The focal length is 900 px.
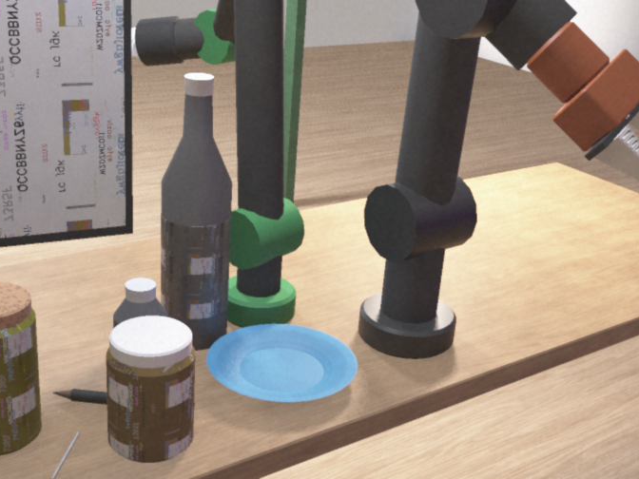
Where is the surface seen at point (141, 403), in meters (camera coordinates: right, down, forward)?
(-0.155, 0.143, 0.789)

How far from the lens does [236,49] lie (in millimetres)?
980

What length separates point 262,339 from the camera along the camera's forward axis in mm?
1025

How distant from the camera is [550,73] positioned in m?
0.747

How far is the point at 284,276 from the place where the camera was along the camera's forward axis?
120.7 centimetres

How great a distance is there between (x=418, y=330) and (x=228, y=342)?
214 millimetres

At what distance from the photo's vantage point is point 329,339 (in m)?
1.026

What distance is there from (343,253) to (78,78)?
47.7 centimetres

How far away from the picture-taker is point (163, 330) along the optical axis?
2.674ft

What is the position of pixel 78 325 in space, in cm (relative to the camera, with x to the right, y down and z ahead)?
(-27.8, 9.9, 104.4)

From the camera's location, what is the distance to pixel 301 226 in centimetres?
106.4

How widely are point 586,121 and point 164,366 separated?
0.410 meters

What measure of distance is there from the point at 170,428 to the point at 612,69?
48.9 cm

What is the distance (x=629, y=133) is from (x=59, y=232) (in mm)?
623

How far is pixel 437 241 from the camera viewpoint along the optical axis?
988 millimetres

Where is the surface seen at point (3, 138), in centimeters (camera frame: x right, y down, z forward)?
(-33.4, -10.7, 95.6)

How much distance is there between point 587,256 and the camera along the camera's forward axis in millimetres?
1347
